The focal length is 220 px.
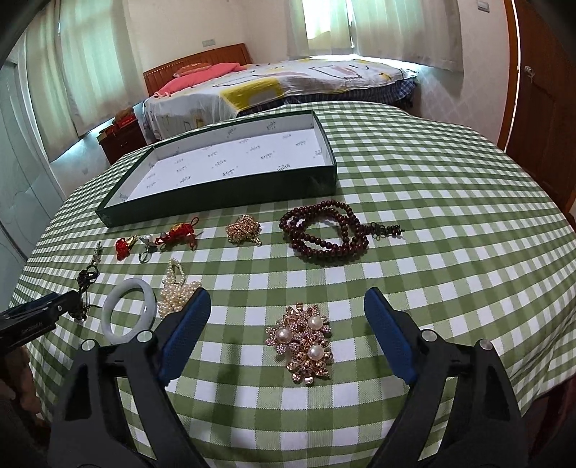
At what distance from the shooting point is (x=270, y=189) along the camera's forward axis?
0.720ft

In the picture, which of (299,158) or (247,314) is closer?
(247,314)

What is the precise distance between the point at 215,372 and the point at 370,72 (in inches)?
55.88

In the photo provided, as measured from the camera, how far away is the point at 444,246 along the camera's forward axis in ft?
0.520

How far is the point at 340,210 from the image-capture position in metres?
0.206

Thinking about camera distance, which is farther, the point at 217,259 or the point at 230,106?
the point at 230,106

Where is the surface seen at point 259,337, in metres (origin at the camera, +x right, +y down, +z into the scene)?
(-0.019, 0.069, 0.133)

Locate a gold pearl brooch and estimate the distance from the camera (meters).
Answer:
[302, 342], 0.117 meters

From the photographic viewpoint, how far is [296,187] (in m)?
0.218

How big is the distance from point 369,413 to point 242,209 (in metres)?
0.212

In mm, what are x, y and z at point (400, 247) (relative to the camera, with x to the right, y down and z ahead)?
(93, 13, 167)

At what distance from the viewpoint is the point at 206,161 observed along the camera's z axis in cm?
33.2

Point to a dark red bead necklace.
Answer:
(324, 230)

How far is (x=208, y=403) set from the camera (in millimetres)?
101

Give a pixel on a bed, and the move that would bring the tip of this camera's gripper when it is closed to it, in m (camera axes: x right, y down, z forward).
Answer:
(280,85), offset (-0.026, -0.539, 0.511)

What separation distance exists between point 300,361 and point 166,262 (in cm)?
15.4

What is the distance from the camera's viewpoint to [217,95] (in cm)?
56.4

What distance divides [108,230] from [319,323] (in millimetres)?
319

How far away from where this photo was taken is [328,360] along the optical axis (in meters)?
0.115

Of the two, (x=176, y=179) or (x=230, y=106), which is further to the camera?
(x=230, y=106)

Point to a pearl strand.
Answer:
(176, 292)

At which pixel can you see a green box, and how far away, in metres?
(223, 194), 0.223 metres
